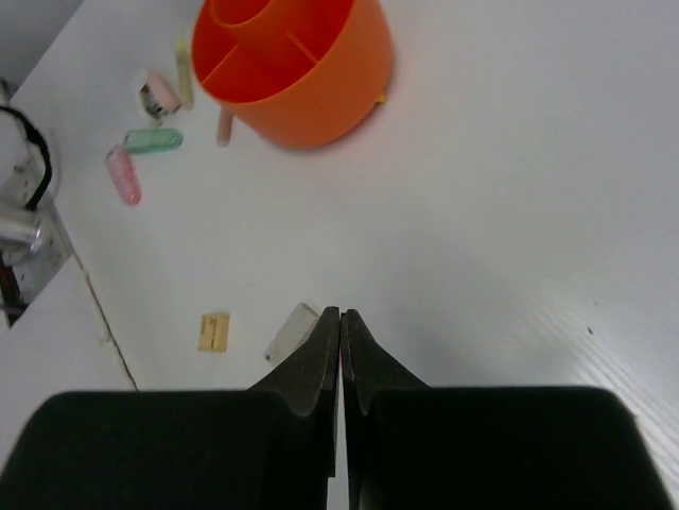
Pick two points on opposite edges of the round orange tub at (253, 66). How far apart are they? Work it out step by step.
Actual size ≈ 15.2 cm
Opposite edges: (196, 74), (389, 74)
Apparent size = 389 − 196 = 193 px
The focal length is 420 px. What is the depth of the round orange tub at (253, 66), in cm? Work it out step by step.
Depth = focal length × actual size / apparent size = 420 × 15.2 / 193 = 33.1 cm
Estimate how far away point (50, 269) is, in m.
0.494
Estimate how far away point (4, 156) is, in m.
0.594
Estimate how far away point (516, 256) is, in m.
0.285
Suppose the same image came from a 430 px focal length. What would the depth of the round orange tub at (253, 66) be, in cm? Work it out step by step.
Depth = focal length × actual size / apparent size = 430 × 15.2 / 193 = 33.9 cm
